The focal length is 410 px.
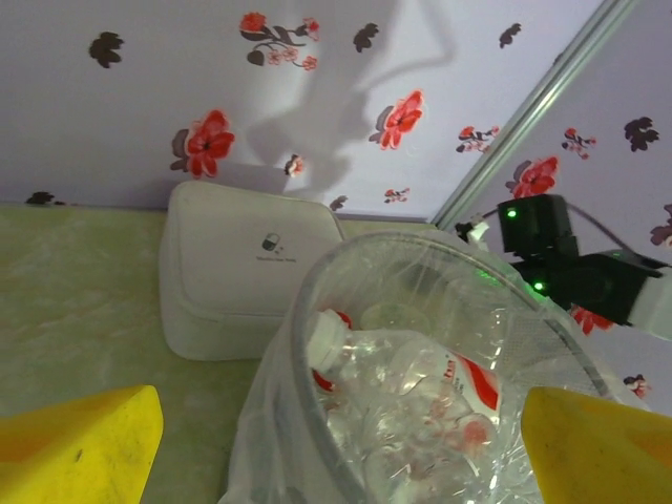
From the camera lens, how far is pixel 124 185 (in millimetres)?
601

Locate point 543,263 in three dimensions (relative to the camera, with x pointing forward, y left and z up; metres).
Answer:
(0.438, -0.221, -0.012)

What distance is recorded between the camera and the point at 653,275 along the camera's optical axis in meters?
0.361

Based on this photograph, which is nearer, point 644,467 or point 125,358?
point 644,467

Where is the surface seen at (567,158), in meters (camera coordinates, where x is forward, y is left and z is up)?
(0.784, -0.443, 0.179)

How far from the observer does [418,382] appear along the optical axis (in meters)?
0.234

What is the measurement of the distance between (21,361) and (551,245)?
21.89 inches

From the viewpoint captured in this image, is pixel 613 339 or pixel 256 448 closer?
pixel 256 448

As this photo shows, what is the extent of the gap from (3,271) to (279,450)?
0.429 m

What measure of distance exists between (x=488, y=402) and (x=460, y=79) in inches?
24.47

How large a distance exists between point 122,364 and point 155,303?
91 mm

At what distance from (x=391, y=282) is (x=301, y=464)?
0.202 m

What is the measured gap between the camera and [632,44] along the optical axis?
0.695 m

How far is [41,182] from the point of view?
1.798 ft

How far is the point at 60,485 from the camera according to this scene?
62 millimetres

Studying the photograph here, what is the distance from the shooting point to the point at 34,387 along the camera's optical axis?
0.401 m

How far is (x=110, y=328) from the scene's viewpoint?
1.555 feet

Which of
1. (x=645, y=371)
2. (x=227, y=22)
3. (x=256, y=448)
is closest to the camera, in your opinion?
(x=256, y=448)

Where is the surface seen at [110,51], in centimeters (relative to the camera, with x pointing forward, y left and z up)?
(47.0, 25.9, 23.0)

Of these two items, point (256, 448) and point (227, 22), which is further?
point (227, 22)

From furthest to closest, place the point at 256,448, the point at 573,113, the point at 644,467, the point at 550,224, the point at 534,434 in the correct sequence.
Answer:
the point at 573,113, the point at 550,224, the point at 256,448, the point at 534,434, the point at 644,467

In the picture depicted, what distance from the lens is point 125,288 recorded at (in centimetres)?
51.7

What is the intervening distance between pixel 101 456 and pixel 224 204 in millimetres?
516
